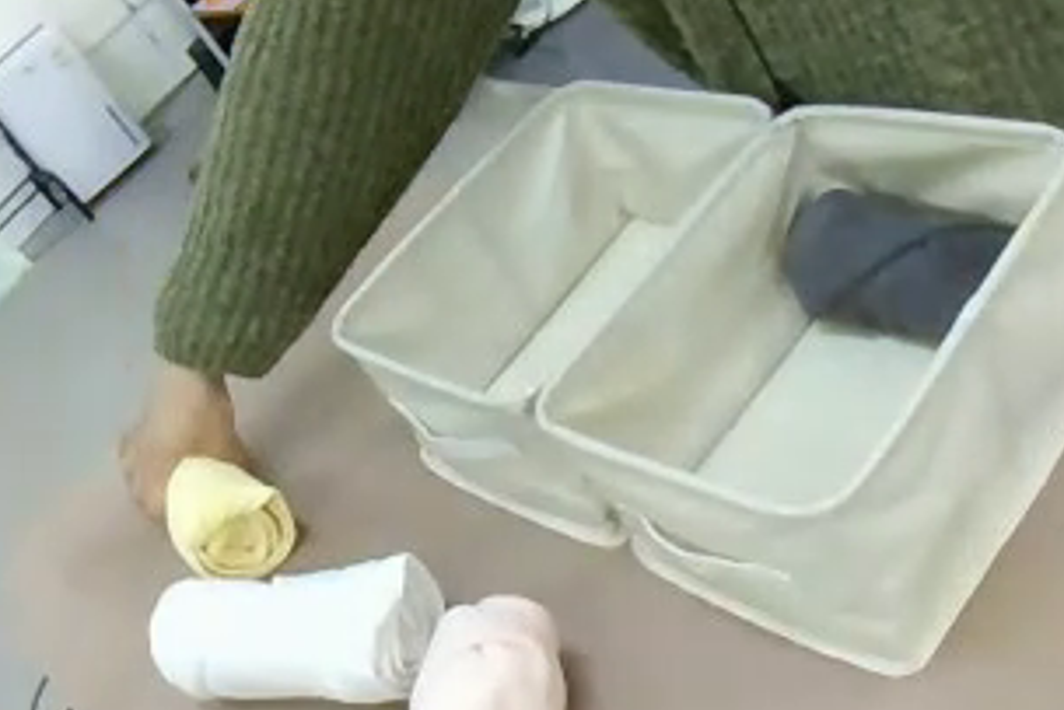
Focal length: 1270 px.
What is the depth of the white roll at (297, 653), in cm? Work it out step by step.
Real size ≈ 7.7 cm
Endpoints: (297, 578), (297, 697)
Apparent size = 697 - 578 = 119 px
Distance from the camera = focal length × real size / apparent size = 1270 × 7.7 / 119 = 82.2 cm
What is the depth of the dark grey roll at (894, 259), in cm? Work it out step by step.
Real size ≈ 8.6 cm
Endpoints: (879, 329), (907, 199)
Apparent size = √((907 - 879)² + (329 - 199)²) = 133 px
Distance from the camera = focal length × real size / apparent size = 1270 × 8.6 / 133 = 82.1 cm
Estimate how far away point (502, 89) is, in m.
3.294
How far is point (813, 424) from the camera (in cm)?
79.5
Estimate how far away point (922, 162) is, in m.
0.746
